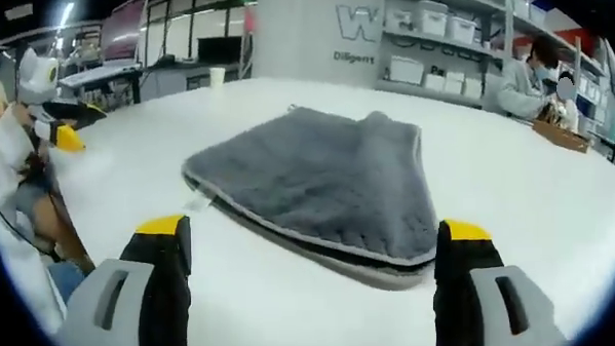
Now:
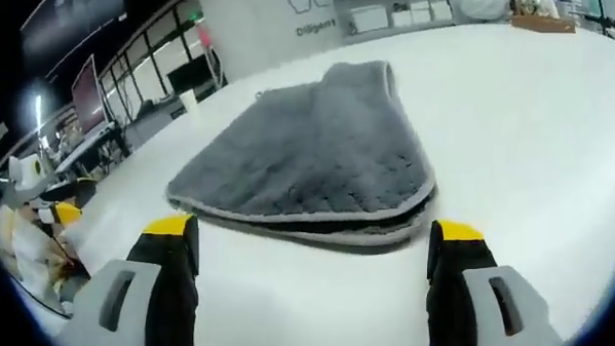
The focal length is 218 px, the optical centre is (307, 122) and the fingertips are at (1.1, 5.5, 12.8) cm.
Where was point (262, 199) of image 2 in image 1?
[300, 218]
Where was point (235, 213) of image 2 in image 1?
[268, 220]
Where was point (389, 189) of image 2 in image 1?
[409, 243]
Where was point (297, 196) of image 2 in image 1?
[336, 227]
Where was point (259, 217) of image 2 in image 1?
[294, 233]
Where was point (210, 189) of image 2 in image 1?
[240, 186]
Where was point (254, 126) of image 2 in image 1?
[288, 139]
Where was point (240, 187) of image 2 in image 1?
[274, 197]
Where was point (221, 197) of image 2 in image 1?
[252, 199]
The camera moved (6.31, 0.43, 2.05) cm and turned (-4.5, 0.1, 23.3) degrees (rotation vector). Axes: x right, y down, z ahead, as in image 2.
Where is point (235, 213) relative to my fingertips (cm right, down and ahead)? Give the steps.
Same point in image 1: (268, 220)
Lens distortion: too large to triangulate
Estimated depth ≈ 17.1 cm
Right of the camera ≈ -6.3 cm
Down from the camera ≈ 7.9 cm
Offset = (right, down, depth) - fingertips = (-6.3, 7.9, 17.1) - (1.1, 5.5, 12.8) = (-7.4, 2.4, 4.3) cm
If I closed now, would that point be between the fingertips? no
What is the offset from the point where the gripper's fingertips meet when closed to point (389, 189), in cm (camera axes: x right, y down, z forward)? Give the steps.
Same point in image 1: (409, 243)
Lens distortion: too large to triangulate
Estimated depth ≈ 13.6 cm
Right of the camera ≈ 5.6 cm
Down from the camera ≈ 4.5 cm
Offset = (right, down, depth) - fingertips = (5.6, 4.5, 13.6) - (1.1, 5.5, 12.8) = (4.5, -1.0, 0.8) cm
If I closed now, would that point be between the fingertips? maybe
